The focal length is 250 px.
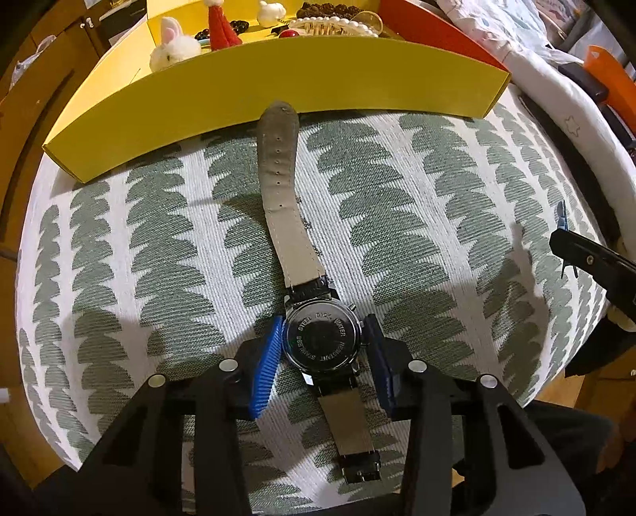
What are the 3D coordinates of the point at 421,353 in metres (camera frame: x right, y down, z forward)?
(0.056, 0.052, 0.120)

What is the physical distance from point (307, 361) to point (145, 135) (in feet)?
0.528

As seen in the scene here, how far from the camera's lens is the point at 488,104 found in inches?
5.08

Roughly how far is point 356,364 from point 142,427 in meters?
0.094

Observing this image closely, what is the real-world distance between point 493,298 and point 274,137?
155 mm

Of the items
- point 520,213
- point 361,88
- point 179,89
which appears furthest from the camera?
point 520,213

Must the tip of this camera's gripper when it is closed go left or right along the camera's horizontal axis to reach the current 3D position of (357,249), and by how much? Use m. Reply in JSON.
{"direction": "right", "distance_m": 0.020}

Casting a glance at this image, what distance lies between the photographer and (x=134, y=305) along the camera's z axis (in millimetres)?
110

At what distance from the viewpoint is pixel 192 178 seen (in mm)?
134

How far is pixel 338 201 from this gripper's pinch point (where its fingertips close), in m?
0.068

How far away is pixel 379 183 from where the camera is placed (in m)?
0.139

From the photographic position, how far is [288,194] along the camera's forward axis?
0.407 feet

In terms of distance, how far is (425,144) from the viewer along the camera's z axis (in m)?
0.140

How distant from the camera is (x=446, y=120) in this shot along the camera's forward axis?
0.471 feet

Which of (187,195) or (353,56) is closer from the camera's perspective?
(353,56)

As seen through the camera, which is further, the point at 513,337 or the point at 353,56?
the point at 513,337

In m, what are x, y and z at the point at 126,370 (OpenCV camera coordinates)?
(-0.110, 0.064, 0.096)

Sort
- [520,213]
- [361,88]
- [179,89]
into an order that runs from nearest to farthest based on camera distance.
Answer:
1. [179,89]
2. [361,88]
3. [520,213]

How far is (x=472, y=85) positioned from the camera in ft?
0.373

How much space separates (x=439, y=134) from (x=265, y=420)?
20.5cm

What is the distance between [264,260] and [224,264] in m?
0.022

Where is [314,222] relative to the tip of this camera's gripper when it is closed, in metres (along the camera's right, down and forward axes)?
(-0.002, -0.054, 0.000)

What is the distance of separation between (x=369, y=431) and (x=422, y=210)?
12.8cm

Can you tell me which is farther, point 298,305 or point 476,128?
point 476,128

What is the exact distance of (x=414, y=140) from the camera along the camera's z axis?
14.0cm

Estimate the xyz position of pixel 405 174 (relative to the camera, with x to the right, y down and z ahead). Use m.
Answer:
(0.053, -0.051, 0.138)

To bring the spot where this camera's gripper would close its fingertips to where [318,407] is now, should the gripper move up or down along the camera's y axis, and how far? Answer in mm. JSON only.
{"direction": "down", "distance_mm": 39}
